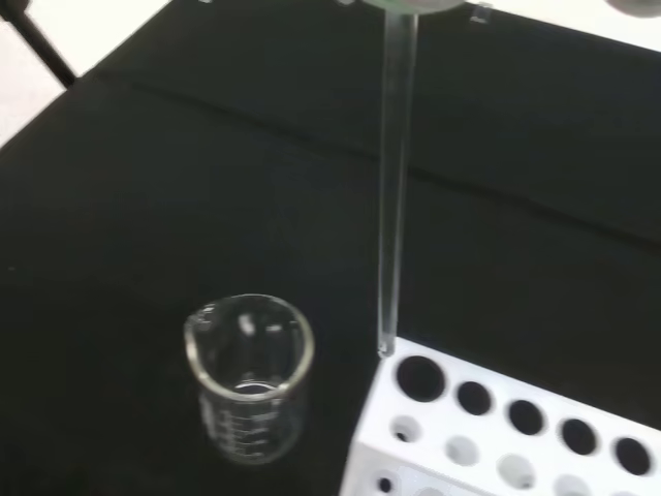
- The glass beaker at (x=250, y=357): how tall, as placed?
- 0.099 metres
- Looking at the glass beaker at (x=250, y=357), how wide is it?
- 0.062 metres
